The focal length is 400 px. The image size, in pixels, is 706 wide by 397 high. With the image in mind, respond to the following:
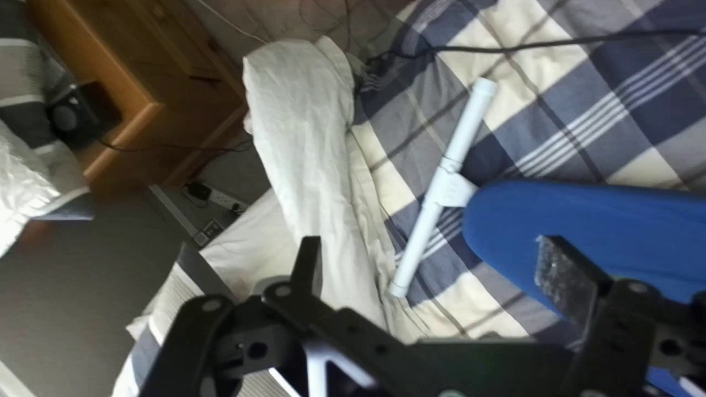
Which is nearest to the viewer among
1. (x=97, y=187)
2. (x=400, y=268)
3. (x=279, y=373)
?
(x=279, y=373)

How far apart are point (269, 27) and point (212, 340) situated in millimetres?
1192

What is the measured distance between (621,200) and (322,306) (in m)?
0.56

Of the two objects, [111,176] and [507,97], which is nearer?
[507,97]

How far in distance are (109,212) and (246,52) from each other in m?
0.57

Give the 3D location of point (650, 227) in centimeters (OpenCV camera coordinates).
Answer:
(38.6, 3.5, 53.2)

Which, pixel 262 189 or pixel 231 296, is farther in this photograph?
pixel 262 189

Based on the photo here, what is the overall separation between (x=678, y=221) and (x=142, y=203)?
3.903 feet

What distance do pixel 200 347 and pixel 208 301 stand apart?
1.6 centimetres

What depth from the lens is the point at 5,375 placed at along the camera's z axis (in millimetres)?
677

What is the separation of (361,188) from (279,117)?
161 millimetres

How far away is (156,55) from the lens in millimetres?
817

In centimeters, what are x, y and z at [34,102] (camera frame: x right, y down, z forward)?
(-46.7, -14.3, 58.8)

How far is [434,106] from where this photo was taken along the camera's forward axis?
0.60m

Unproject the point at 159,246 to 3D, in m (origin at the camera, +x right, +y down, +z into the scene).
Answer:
(-0.532, 0.123, 1.096)

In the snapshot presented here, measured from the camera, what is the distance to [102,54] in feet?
2.16

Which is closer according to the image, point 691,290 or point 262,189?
point 691,290

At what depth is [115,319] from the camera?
86.8cm

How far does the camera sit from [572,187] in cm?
54.3

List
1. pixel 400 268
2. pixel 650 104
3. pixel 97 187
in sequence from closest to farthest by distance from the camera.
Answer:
pixel 650 104 → pixel 400 268 → pixel 97 187

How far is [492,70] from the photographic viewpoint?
57.0 cm

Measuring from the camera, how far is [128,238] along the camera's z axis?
3.372 ft

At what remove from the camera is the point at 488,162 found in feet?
1.96
